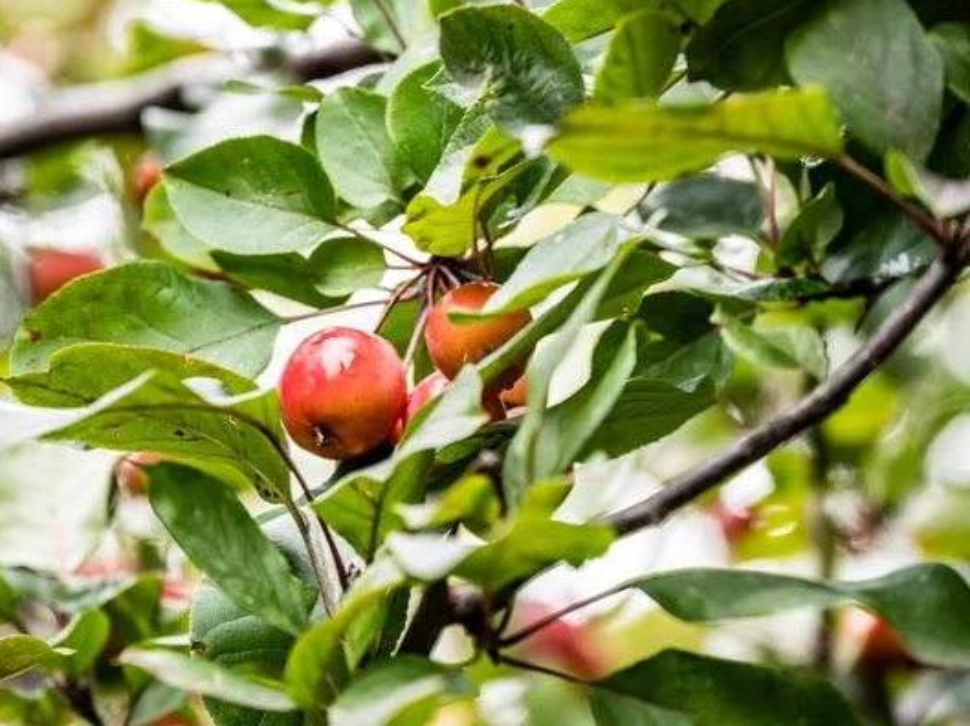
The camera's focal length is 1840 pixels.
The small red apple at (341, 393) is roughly 2.9cm across.
